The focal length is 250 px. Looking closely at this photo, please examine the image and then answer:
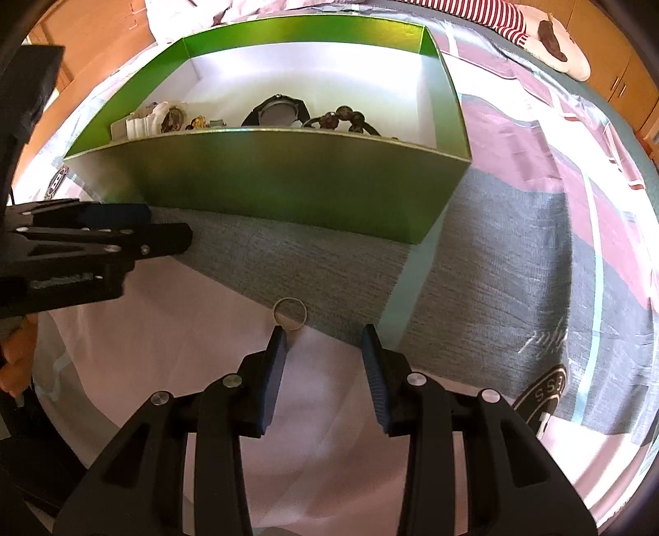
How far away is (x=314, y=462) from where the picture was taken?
0.343ft

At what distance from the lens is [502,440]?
4.4 cm

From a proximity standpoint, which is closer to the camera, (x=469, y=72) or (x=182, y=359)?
(x=182, y=359)

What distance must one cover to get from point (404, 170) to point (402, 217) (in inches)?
1.35

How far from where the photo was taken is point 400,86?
0.202 meters

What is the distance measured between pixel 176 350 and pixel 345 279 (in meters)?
0.109

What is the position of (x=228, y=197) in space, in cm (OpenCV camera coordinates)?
(-5.6, -4.1, 13.5)

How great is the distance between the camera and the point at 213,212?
0.157m

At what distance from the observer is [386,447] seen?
0.106 m

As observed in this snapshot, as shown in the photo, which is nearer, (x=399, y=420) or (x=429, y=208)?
(x=399, y=420)

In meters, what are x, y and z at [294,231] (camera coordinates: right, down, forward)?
(-0.018, -0.022, 0.149)

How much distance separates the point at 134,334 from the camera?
5.13 inches

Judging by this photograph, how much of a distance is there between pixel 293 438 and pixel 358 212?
0.400ft

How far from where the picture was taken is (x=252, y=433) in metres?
0.064

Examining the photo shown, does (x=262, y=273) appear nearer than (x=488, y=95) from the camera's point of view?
Yes

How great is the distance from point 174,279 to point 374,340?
4.98 inches

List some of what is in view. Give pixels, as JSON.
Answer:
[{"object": "striped soft toy", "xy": [547, 37]}, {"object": "thin pale ring", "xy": [290, 315]}]

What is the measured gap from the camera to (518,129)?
0.578 feet
